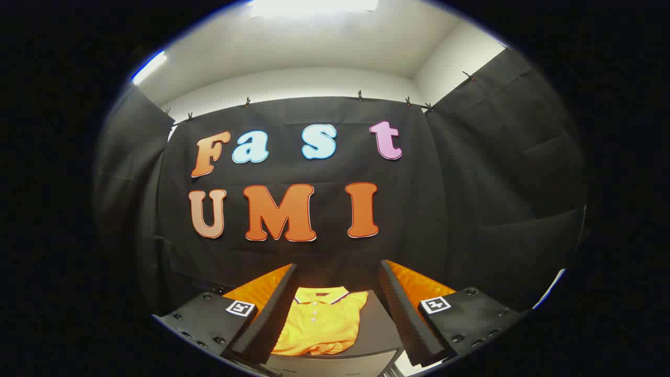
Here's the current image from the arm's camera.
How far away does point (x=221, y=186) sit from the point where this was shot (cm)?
Roughly 85.5 cm

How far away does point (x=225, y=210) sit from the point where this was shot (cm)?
Roughly 82.5 cm

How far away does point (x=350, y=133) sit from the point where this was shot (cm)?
Roughly 103.8 cm

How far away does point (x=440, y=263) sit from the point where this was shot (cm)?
Roughly 93.2 cm

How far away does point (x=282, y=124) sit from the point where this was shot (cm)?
Roughly 100.4 cm

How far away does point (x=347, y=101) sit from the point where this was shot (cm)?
Roughly 112.0 cm

